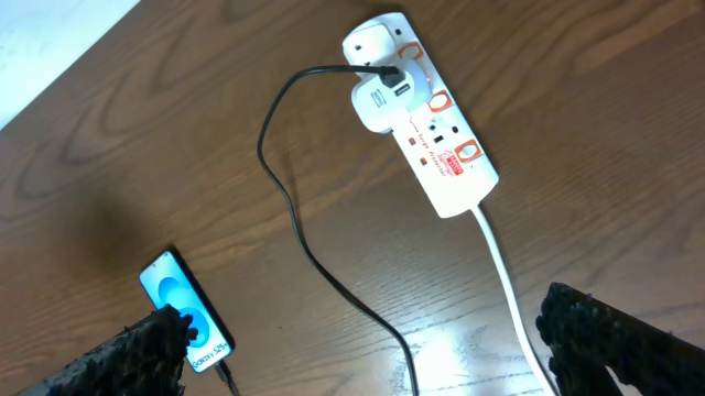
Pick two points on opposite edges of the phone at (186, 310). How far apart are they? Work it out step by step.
Physical size ≈ 15.7 cm
Edges: (155, 259), (217, 361)
Size in pixels = √((217 − 155)² + (361 − 259)²) = 119 px
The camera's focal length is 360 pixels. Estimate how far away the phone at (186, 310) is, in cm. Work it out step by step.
Distance from the camera = focal length × physical size / size in pixels = 360 × 15.7 / 119 = 47.5 cm
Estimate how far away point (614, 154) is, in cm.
31.6
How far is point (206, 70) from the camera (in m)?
0.435
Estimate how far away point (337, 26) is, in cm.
38.2
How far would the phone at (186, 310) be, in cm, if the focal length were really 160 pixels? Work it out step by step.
Distance from the camera = focal length × physical size / size in pixels = 160 × 15.7 / 119 = 21.1 cm
